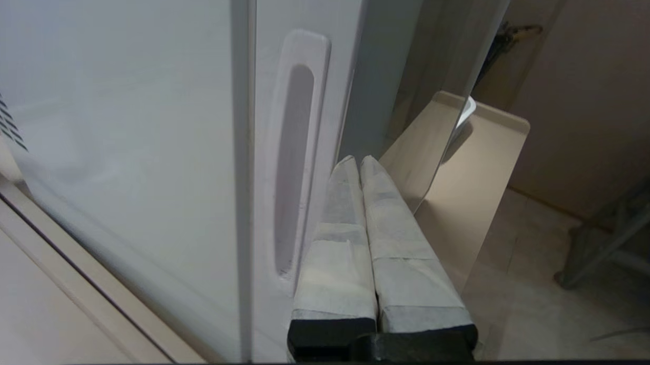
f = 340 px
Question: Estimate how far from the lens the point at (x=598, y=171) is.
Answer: About 1.75 meters.

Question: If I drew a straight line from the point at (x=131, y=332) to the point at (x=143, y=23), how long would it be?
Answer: Looks like 0.30 meters.

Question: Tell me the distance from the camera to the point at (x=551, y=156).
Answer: I'd estimate 1.84 meters.

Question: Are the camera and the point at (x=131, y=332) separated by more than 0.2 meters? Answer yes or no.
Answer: yes

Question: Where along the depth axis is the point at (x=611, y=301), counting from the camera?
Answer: Around 1.66 meters.

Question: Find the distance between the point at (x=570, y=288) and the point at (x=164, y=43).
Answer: I get 2.06 meters.

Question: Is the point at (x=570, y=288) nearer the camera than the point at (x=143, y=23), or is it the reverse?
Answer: The point at (x=143, y=23), I think.

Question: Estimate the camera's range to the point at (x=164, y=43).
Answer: Maybe 0.14 meters.

